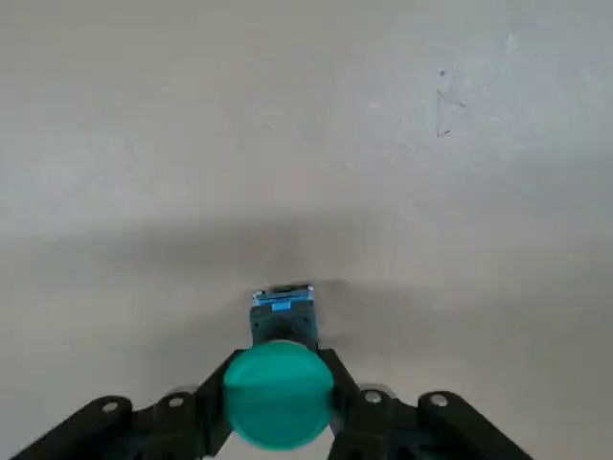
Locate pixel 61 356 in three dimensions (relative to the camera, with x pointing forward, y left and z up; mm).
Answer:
(218, 146, -74)

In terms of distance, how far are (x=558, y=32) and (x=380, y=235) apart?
127 mm

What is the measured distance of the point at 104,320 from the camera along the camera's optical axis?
0.21 metres

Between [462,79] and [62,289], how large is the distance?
9.61 inches

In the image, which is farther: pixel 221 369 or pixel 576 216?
pixel 576 216

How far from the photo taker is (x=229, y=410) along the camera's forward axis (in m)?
0.12

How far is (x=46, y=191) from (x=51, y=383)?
0.12 meters

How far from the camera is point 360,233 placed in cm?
19.4

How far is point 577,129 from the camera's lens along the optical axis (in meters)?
0.18

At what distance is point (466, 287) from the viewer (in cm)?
19.4

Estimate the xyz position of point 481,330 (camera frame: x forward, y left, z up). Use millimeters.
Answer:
(196, -92, -52)

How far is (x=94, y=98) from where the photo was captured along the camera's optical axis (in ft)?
0.64

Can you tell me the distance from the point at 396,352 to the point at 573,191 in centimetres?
12.2

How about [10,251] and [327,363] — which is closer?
[327,363]

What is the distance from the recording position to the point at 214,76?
189 millimetres

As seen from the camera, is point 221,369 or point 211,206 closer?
point 221,369

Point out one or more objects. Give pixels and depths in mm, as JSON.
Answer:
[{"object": "teal-green capped push button", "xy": [280, 395], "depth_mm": 123}]

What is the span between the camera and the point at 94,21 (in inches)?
7.48
